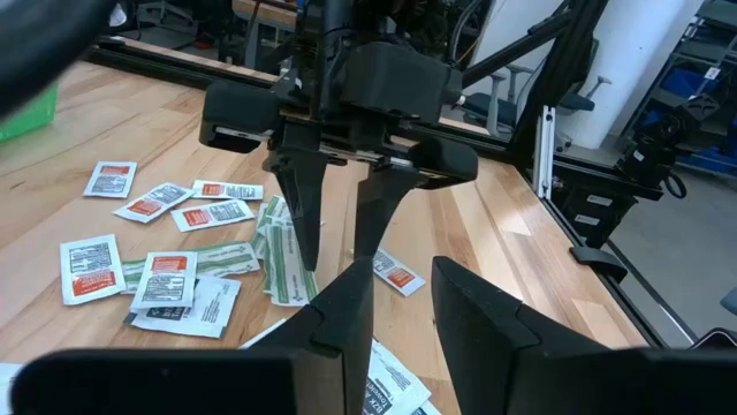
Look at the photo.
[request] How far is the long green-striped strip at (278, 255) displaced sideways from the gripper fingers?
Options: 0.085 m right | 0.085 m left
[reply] 0.085 m left
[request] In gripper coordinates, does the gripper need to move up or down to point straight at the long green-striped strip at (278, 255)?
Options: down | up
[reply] down
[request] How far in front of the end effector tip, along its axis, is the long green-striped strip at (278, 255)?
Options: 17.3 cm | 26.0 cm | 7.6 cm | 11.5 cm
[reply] 17.3 cm
